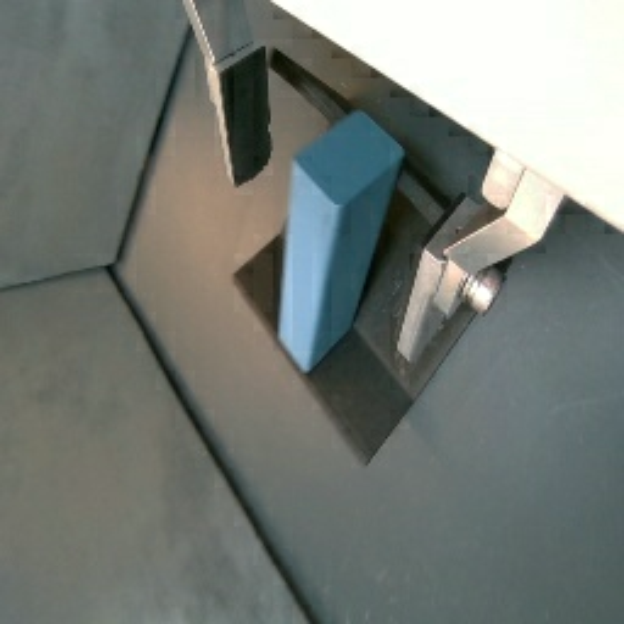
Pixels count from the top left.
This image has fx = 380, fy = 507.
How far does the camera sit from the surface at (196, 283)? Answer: about 31.7 cm
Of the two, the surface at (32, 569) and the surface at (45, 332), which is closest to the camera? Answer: the surface at (32, 569)
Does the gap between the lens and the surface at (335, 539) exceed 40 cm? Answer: no
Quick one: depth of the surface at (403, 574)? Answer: about 23.9 cm
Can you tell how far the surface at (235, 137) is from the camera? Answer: about 15.3 cm
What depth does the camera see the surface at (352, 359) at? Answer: about 22.7 cm
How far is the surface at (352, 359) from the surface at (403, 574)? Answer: about 10.9 cm
